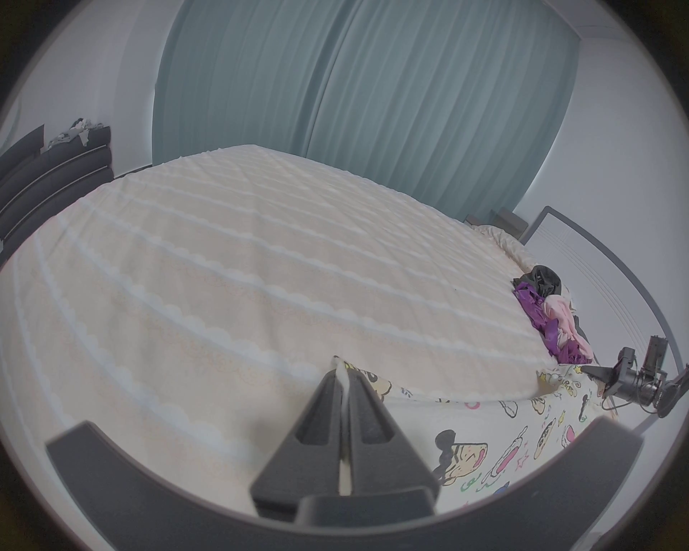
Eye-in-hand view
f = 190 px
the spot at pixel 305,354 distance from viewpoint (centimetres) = 16.4
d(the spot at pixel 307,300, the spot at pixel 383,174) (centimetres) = 124.9
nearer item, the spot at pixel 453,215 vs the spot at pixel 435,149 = spot at pixel 435,149
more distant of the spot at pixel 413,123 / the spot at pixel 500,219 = spot at pixel 500,219
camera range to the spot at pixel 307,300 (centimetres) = 21.2
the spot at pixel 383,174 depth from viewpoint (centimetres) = 117.6
